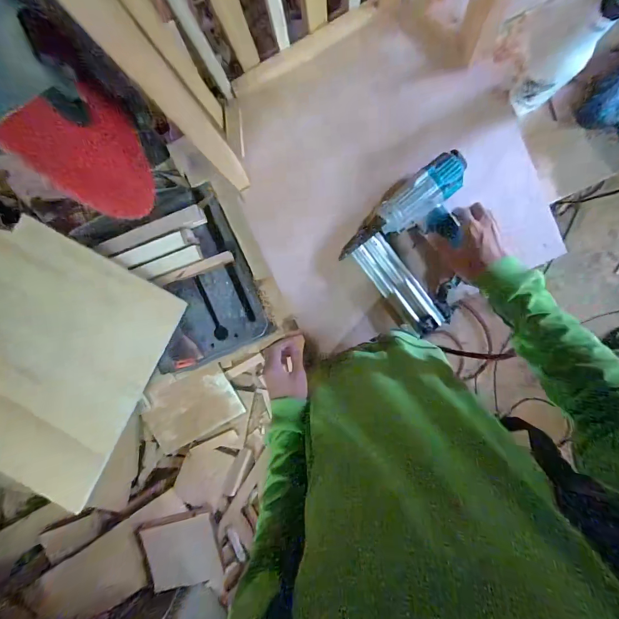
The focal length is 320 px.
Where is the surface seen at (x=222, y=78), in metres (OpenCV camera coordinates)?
(-0.139, -0.368, 0.512)

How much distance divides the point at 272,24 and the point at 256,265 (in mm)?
372

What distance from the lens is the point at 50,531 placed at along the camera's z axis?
131.7 centimetres

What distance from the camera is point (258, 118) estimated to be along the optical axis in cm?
56.1

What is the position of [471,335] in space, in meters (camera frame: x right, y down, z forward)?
(0.652, 0.106, 1.292)

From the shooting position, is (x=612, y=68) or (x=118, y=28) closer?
(x=118, y=28)

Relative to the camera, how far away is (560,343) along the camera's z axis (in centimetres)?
38.4

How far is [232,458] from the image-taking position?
132.9 centimetres

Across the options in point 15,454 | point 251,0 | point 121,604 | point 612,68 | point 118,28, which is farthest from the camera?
point 121,604

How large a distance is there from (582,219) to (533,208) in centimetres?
95.7

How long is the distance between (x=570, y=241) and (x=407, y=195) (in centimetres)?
114.6

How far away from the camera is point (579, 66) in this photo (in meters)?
0.431

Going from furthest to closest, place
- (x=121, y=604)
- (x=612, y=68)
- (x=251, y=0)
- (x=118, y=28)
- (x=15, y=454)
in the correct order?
(x=121, y=604), (x=15, y=454), (x=612, y=68), (x=251, y=0), (x=118, y=28)

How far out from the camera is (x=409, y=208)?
0.518 meters

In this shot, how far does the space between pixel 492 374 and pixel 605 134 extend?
3.191ft

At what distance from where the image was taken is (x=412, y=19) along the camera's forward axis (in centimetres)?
51.1

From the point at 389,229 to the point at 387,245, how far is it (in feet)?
0.092

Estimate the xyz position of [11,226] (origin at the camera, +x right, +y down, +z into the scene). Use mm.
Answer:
(-570, -159, 614)

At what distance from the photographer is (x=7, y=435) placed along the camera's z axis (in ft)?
2.506

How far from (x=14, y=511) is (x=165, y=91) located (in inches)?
75.90

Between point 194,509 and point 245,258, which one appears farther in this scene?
point 194,509

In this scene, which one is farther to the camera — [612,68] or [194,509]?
[194,509]

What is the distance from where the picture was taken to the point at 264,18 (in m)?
0.463
